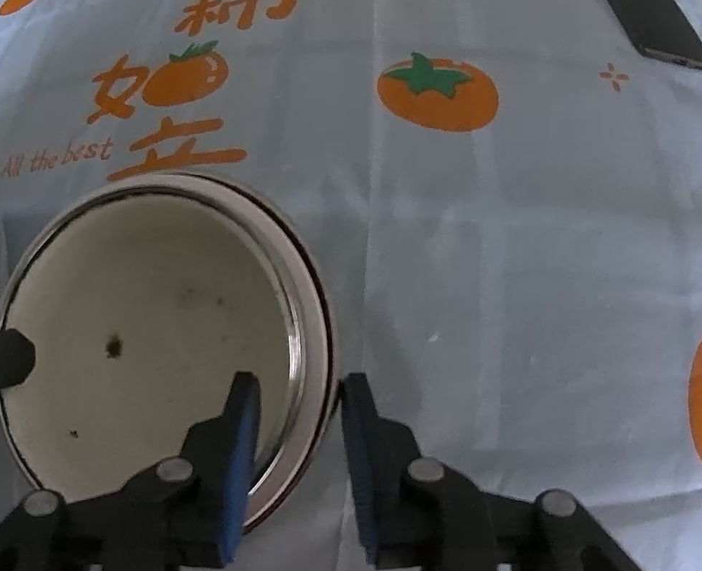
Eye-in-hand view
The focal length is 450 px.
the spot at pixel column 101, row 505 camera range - 0.066 meters.
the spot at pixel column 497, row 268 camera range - 0.185 meters.
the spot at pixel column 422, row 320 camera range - 0.181 meters.
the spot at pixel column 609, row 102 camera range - 0.208 meters.
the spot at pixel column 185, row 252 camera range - 0.138 meters.
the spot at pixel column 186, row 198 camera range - 0.127 meters.
